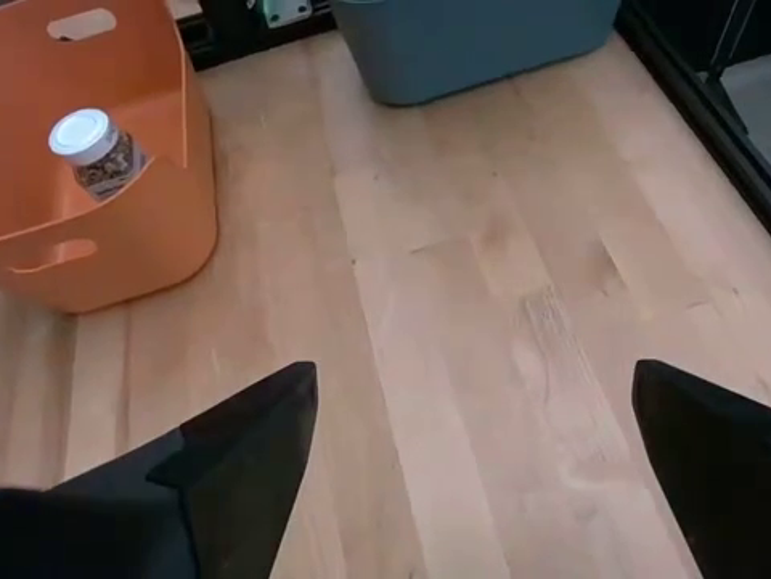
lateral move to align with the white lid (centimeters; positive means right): -25
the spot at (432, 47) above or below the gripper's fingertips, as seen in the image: above
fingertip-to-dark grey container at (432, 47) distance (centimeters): 39
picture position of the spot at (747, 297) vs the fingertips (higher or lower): higher
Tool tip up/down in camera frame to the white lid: up
